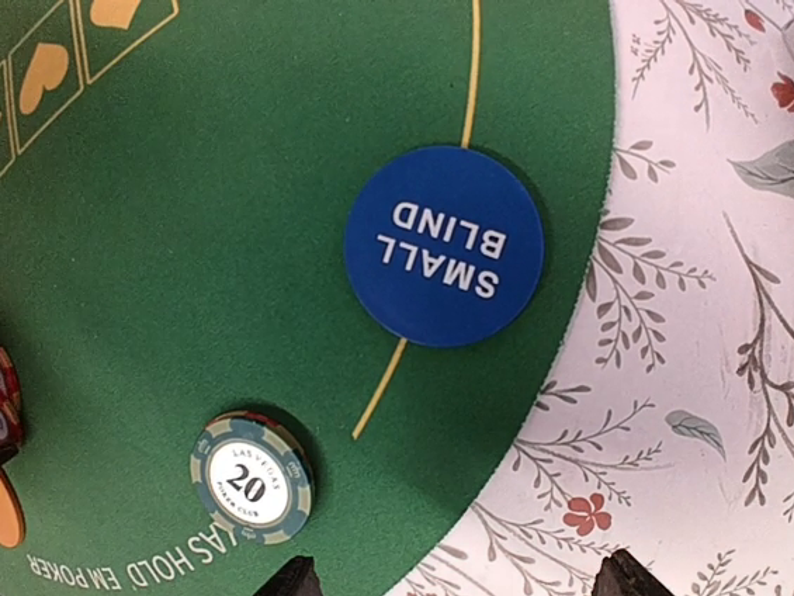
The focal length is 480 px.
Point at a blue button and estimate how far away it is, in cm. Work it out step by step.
Location: (444, 231)
Edge pixels: (355, 202), (534, 291)
Size in the image = √((534 - 355)² + (291 - 202)²) = 200 px
True size ≈ 4.8 cm
Depth = focal length × true size / size in the image = 480 × 4.8 / 200 = 11.5 cm
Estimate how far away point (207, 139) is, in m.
0.117
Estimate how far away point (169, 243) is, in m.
0.122
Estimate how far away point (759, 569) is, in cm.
12.5
